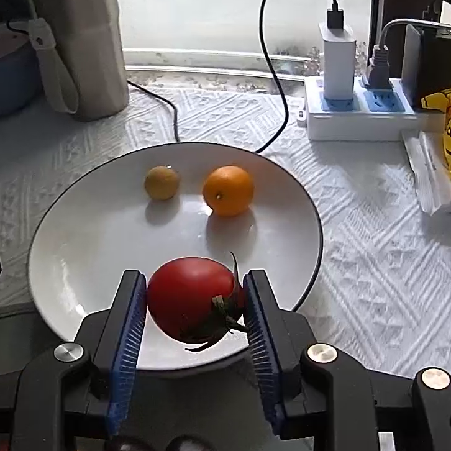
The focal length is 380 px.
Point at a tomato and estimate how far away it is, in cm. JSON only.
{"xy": [182, 288], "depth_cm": 11.3}
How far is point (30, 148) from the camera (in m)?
0.36
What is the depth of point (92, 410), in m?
0.07
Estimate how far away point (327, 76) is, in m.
0.30
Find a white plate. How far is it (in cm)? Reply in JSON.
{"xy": [103, 229], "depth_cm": 26.4}
